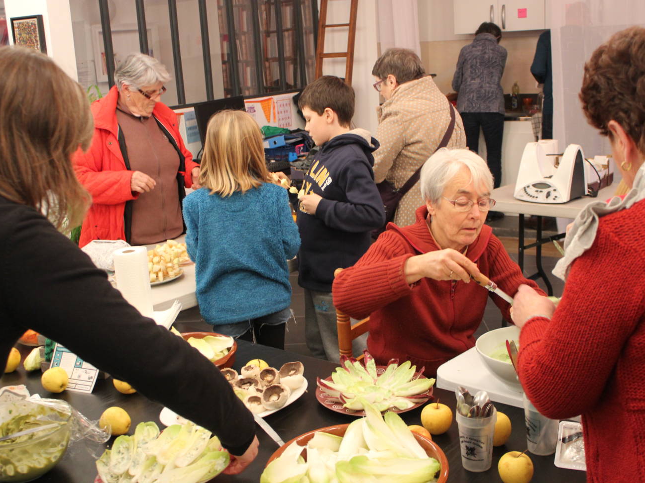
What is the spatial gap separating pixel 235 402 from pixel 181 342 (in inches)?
6.2

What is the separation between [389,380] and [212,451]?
467 mm

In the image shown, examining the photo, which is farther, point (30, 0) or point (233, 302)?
point (30, 0)

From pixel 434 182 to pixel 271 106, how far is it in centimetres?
483

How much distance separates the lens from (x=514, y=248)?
5885 mm

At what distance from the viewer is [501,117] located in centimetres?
666

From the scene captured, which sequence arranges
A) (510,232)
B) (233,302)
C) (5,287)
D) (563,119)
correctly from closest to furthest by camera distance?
(5,287) → (233,302) → (563,119) → (510,232)

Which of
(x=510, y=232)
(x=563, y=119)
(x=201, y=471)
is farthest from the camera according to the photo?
(x=510, y=232)

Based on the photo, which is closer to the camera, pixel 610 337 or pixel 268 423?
pixel 610 337

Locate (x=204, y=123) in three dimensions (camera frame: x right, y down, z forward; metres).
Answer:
(-0.98, -0.98, 5.61)

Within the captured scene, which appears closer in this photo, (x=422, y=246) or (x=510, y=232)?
(x=422, y=246)

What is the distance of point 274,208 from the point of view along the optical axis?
2599mm

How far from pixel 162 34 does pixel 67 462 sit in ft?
17.4

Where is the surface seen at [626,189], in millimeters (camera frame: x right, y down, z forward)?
(1257, -215, 2789)

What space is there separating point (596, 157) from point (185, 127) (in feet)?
11.2

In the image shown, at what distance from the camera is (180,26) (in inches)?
247

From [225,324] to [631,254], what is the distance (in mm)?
1865

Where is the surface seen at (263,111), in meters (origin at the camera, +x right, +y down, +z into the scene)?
(-0.58, -1.28, 6.59)

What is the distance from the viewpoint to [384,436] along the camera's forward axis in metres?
1.29

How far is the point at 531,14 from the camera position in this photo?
6.88 m

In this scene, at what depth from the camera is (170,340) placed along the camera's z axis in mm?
1108

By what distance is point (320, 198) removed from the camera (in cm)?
282

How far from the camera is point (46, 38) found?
446 cm
